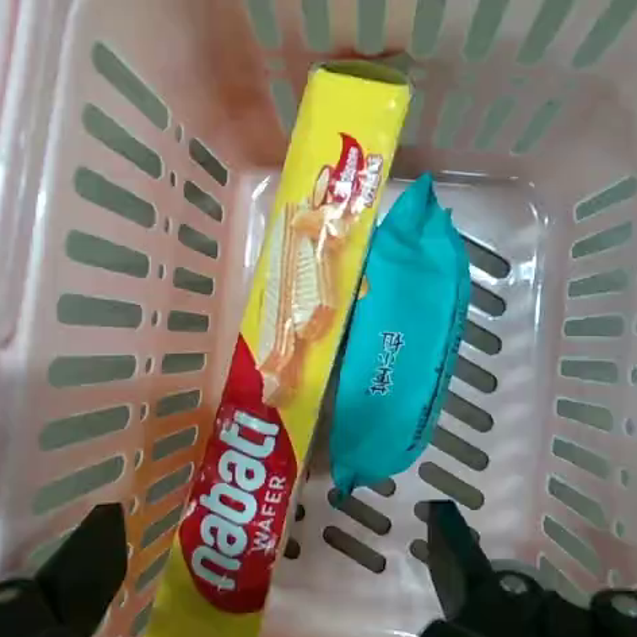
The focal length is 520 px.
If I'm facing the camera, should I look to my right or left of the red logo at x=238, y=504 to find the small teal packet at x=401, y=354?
left
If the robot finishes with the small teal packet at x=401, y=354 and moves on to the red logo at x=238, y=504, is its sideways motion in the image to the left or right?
left
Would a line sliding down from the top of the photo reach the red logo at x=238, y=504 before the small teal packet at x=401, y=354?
no
